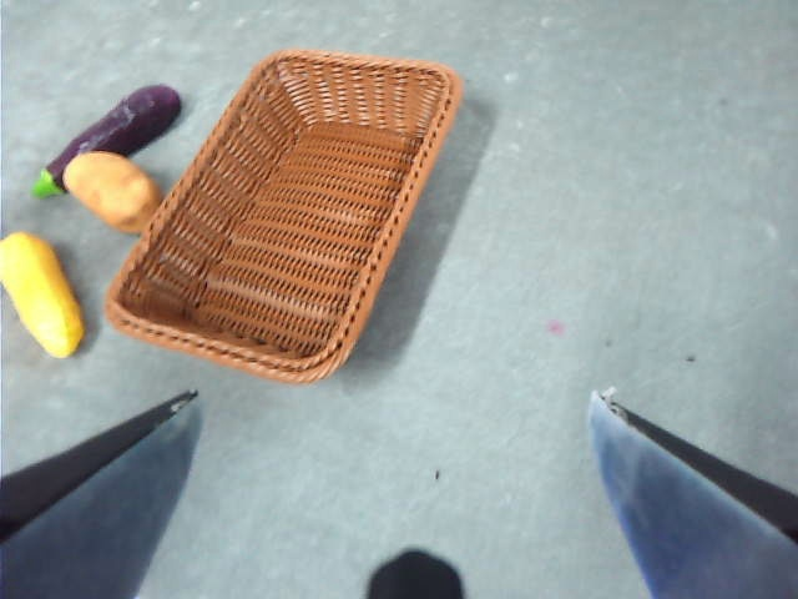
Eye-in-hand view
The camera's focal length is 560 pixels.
Question: If this image were a map with north pointing up, which of the potato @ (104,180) or the yellow corn cob would lie further north? Format: JSON
Answer: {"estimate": "the potato"}

Question: Suppose a robot must pull the yellow corn cob, not push it, so it ends up further off-centre in the image. Which side of the yellow corn cob should the gripper hold, left or right? Format: JSON
Answer: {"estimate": "left"}

Question: If I nudge the potato horizontally to increase its separation from the gripper, does it move right or left? Format: JSON
Answer: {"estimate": "left"}

Question: If I draw an arrow from the gripper to the yellow corn cob, does it point right or left? Format: JSON
Answer: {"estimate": "left"}

